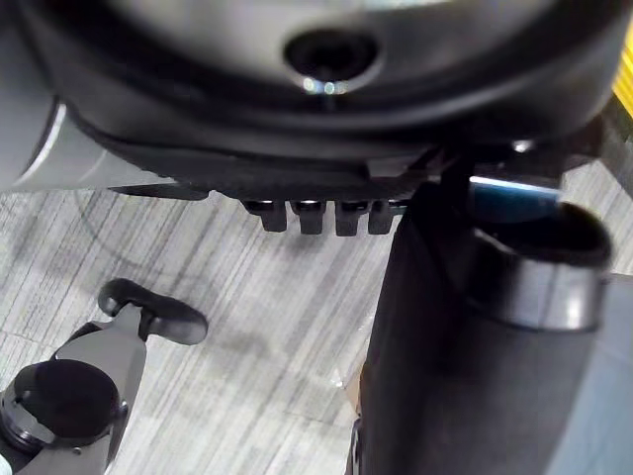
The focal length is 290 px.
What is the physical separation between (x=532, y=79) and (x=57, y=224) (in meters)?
0.687

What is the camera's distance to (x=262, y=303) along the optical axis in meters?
0.619

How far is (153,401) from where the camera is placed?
2.020ft

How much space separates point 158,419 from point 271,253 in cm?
43.2

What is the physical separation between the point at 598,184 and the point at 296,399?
967mm

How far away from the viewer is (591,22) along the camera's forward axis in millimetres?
35

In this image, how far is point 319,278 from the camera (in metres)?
0.636

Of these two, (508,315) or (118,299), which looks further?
(118,299)

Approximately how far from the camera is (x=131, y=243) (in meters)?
0.542

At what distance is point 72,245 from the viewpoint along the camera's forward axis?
52.2 cm

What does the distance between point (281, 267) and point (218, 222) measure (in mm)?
151

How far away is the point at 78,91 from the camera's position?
4.6 cm

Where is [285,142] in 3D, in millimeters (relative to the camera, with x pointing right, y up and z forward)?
(-8, 19, 50)

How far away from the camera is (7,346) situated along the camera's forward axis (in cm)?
53.6

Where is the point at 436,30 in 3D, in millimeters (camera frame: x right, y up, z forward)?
(13, 28, 37)

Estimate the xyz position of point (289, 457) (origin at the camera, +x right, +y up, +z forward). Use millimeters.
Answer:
(-106, -529, 764)

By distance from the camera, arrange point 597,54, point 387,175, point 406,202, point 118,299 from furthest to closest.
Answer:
point 118,299, point 406,202, point 387,175, point 597,54

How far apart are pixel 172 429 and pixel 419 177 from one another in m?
0.795

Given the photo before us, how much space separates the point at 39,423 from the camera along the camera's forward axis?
9.65 inches

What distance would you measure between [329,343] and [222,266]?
0.302m

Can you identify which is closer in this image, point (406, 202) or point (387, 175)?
point (387, 175)

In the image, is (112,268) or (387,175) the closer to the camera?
(387,175)

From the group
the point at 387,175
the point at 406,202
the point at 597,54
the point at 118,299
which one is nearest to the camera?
the point at 597,54
